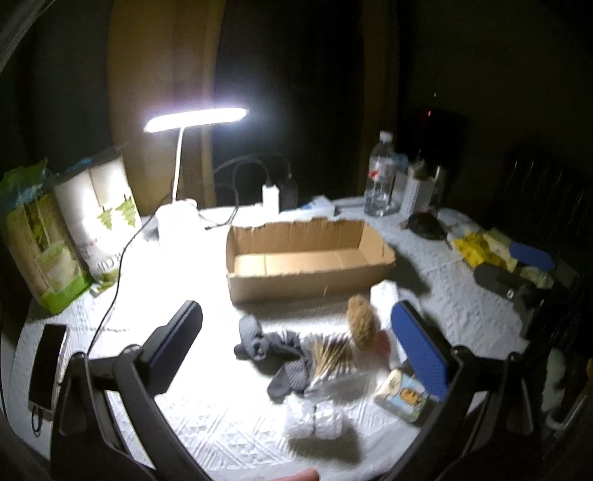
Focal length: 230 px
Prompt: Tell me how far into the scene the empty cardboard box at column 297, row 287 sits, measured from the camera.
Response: 32.5 centimeters

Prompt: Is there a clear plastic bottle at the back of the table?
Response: Yes, there is one.

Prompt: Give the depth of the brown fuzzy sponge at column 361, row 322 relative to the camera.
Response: 24.6 centimeters

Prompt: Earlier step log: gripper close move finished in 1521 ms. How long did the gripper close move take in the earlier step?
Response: It took 1521 ms.

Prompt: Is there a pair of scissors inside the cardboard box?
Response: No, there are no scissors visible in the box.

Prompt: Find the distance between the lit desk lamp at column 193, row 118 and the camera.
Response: 25.0 centimeters

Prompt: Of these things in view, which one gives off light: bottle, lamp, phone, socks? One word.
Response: Lamp

